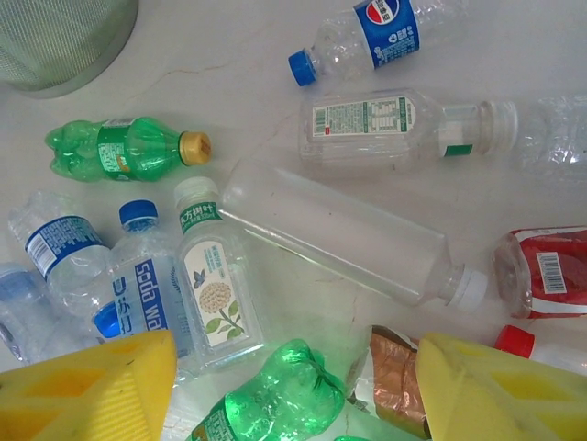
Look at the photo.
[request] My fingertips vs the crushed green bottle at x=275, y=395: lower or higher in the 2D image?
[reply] The fingertips are higher in the 2D image.
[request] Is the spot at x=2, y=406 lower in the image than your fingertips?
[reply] Yes.
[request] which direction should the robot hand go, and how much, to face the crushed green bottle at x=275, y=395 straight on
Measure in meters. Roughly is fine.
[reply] Move 0.01 m left and 0.14 m down.
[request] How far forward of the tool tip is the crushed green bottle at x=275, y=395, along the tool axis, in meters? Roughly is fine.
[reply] 0.09 m ahead.
